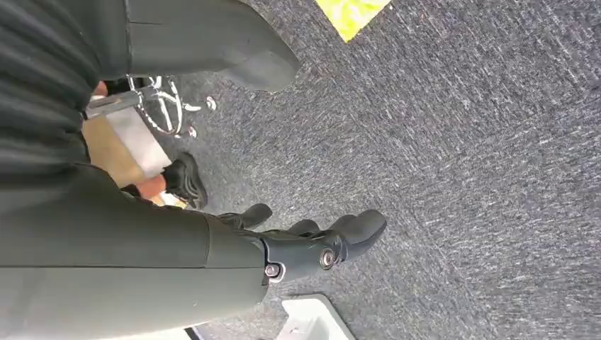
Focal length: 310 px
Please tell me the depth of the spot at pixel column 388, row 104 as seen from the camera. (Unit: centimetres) Approximately 62.9 cm.
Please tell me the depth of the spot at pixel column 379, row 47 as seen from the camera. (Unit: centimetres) Approximately 59.0 cm.
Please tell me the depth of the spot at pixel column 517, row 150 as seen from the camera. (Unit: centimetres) Approximately 52.7 cm.
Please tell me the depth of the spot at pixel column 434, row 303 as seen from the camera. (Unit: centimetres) Approximately 80.0 cm.
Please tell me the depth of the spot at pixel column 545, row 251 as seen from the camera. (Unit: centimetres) Approximately 57.2 cm.
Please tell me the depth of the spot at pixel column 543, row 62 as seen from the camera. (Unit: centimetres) Approximately 45.4 cm.
